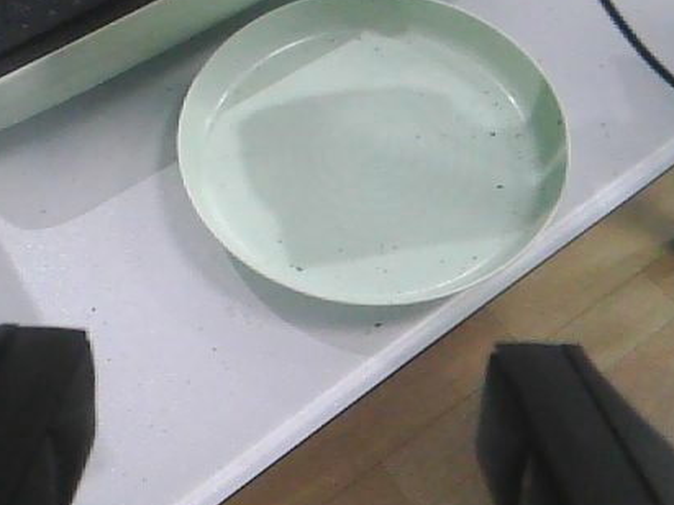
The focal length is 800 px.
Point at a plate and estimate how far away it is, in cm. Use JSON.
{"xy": [373, 146], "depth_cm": 39.6}
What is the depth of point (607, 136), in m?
0.401
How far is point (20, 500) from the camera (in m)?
0.081
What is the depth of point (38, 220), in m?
0.384
